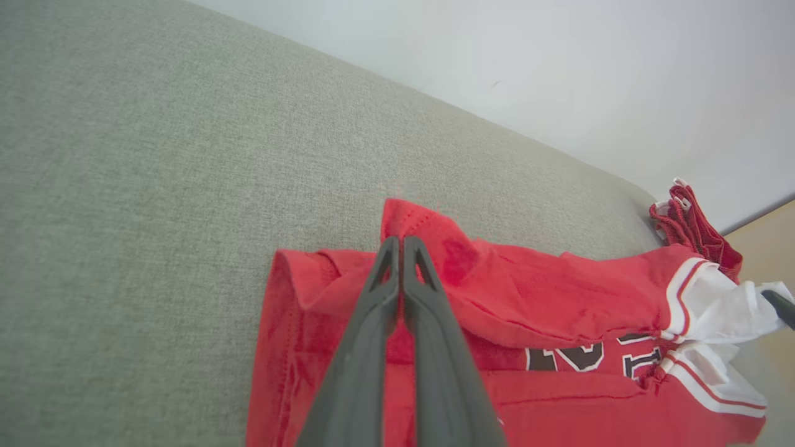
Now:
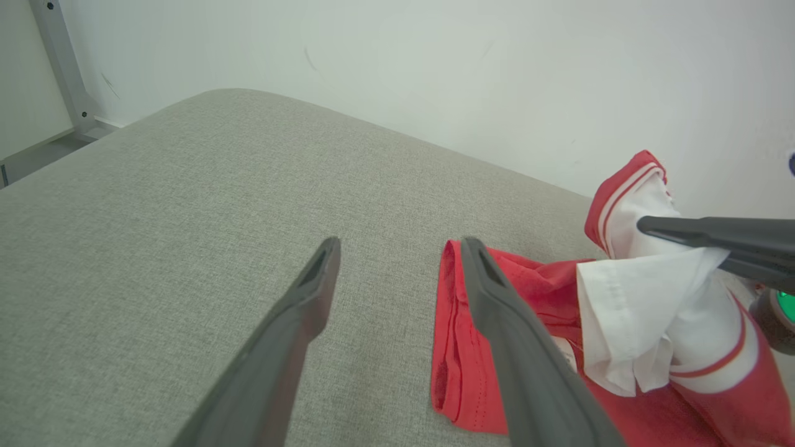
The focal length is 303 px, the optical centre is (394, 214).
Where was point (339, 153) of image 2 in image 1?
[123, 75]
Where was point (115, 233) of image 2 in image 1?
out of view
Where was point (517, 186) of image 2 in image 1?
[437, 124]
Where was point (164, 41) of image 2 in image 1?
out of view
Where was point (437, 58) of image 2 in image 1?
out of view
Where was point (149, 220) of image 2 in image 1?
out of view
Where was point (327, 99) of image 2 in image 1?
out of view
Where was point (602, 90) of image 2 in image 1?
out of view
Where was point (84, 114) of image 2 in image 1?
out of view
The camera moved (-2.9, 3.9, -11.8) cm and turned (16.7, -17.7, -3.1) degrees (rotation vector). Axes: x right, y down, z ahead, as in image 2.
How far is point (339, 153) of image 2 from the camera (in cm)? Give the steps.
In image 1: (123, 75)
Lens distortion: too large to triangulate
Depth by eye ≈ 33.2 cm
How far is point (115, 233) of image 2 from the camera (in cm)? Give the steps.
In image 1: out of view, so can't triangulate
Depth by eye ≈ 19.6 cm
